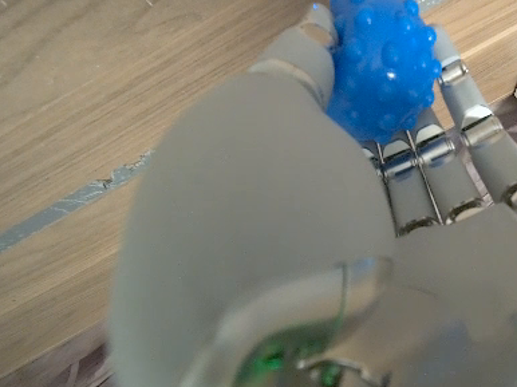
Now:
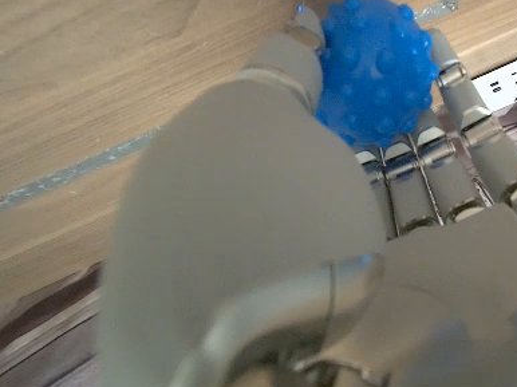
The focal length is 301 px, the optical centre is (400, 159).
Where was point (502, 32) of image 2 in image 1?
out of view
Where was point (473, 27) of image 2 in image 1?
out of view
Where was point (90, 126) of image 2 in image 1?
[215, 75]
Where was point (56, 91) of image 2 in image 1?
[201, 25]
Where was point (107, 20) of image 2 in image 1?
out of view
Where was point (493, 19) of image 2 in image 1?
out of view
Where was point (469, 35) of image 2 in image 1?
out of view
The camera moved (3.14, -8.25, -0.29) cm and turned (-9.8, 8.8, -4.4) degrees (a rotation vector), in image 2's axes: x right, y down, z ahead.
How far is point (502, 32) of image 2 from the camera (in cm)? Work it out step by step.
Same point in image 1: out of view, so can't triangulate
Estimated depth ≈ 33.1 cm
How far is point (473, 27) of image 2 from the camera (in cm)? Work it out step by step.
Same point in image 1: out of view, so can't triangulate
Estimated depth ≈ 28.6 cm
